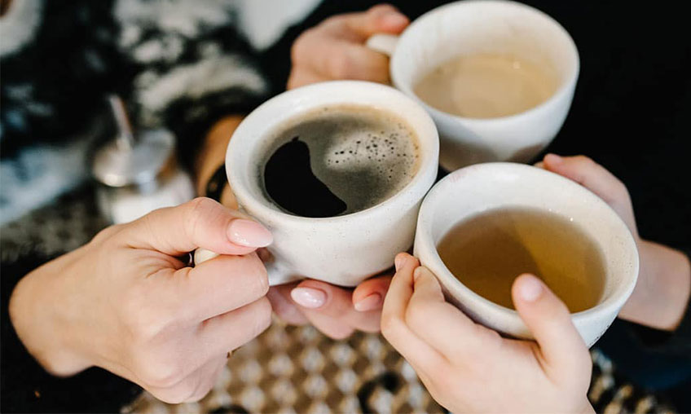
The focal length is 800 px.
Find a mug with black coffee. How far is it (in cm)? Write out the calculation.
Pixel: (334, 178)
Opposite edges: (197, 262), (412, 100)
Size in the image = sqrt((412 - 197)^2 + (262 - 100)^2) = 269 px
Real size: about 12.6 cm
Depth = focal length * real size / size in the image = 800 * 12.6 / 269 = 37.5 cm
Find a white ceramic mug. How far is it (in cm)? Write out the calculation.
Pixel: (344, 232)
Opposite edges: (322, 279), (341, 81)
Size in the image = sqrt((341 - 322)^2 + (279 - 81)^2) = 199 px
Real size: about 8.8 cm
Depth = focal length * real size / size in the image = 800 * 8.8 / 199 = 35.4 cm
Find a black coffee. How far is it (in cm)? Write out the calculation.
Pixel: (338, 160)
Opposite edges: (260, 178), (416, 143)
Size in the image = sqrt((416 - 260)^2 + (178 - 143)^2) = 160 px
Real size: about 7.7 cm
Depth = focal length * real size / size in the image = 800 * 7.7 / 160 = 38.5 cm
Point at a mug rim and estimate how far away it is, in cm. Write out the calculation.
Pixel: (496, 307)
Opposite edges: (416, 226), (636, 275)
Size in the image = sqrt((636 - 416)^2 + (275 - 226)^2) = 225 px
Real size: about 9.0 cm
Depth = focal length * real size / size in the image = 800 * 9.0 / 225 = 32.0 cm
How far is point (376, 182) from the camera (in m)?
0.376
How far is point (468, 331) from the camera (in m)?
0.300
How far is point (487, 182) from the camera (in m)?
0.363
